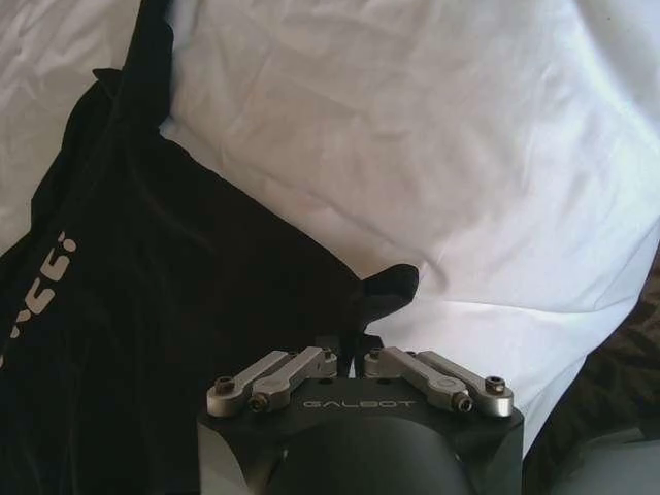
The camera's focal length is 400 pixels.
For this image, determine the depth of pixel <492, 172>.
From the lens, pixel <492, 172> is about 25.4 centimeters away.

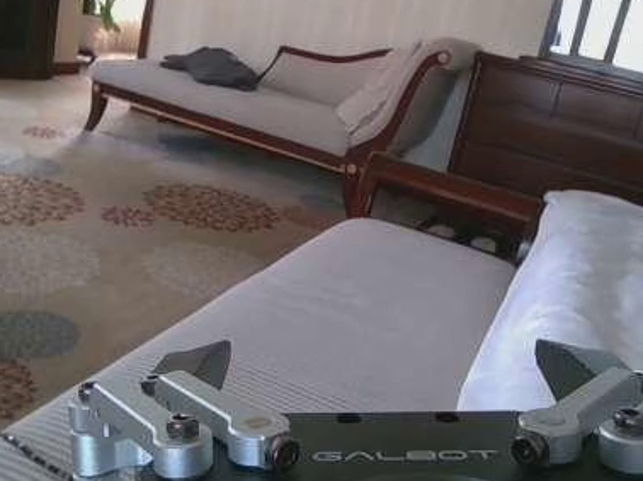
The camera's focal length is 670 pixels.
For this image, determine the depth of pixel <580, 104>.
From the lens, pixel <580, 104> is about 285.8 centimeters away.

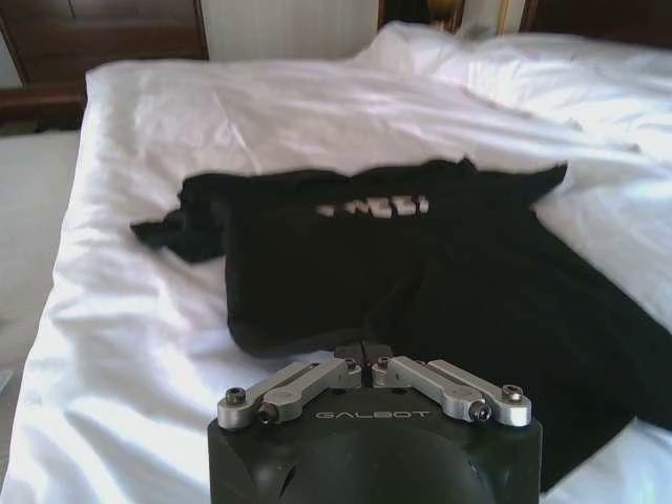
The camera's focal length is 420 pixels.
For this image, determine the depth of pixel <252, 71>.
From the lens, pixel <252, 71> is about 144.7 centimeters away.

